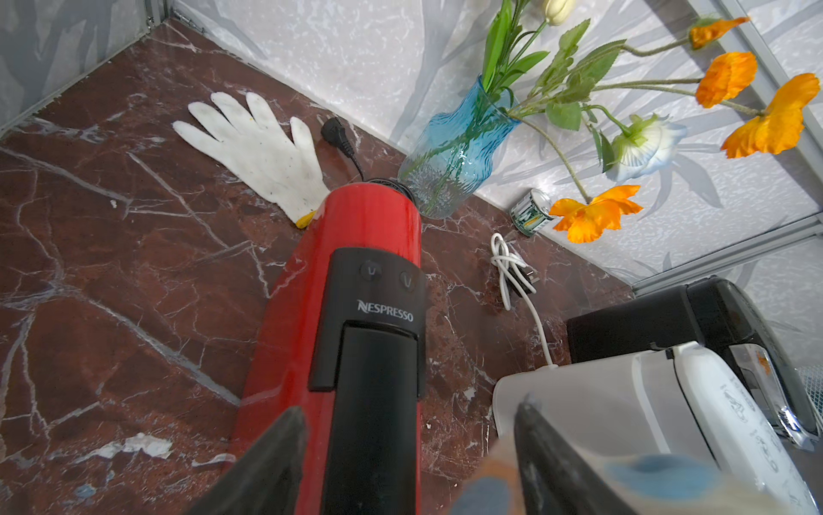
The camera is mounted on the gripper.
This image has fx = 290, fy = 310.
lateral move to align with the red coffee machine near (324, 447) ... left: 36 mm
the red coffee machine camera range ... 120 mm
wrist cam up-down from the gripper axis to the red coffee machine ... down: 33 mm
